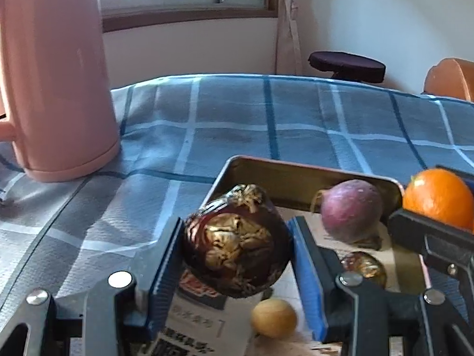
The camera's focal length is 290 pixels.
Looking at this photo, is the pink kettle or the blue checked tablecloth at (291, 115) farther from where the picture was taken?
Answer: blue checked tablecloth
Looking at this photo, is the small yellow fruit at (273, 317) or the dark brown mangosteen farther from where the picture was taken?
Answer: small yellow fruit
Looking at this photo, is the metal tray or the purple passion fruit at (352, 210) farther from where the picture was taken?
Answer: metal tray
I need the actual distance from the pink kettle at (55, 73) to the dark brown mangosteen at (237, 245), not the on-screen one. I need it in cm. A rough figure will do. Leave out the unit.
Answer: 26
